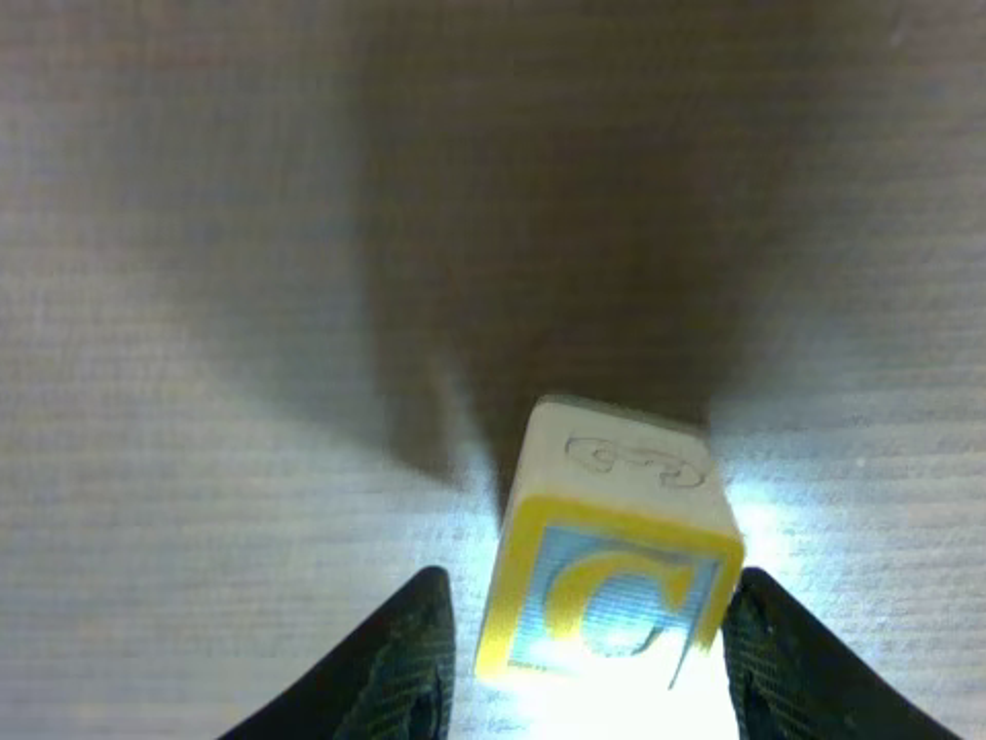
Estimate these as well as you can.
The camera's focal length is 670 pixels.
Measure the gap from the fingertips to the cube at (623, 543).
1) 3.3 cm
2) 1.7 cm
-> 2
